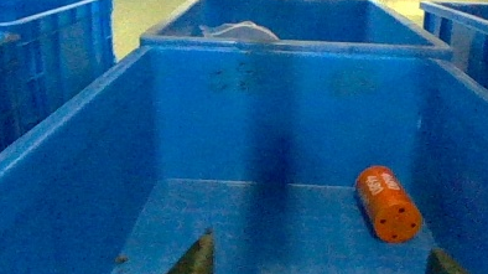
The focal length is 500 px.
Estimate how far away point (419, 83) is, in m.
0.526
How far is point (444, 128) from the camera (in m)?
0.468
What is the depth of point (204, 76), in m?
0.533
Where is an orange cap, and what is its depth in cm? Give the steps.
Pixel: (388, 203)
Edges: (364, 169), (408, 240)
Span in pixels = √((408 - 364)² + (240 - 169)²) = 84 px
True span ≈ 8.3 cm
Distance from the camera = focal length · true span / span in pixels = 500 · 8.3 / 84 = 49.4 cm
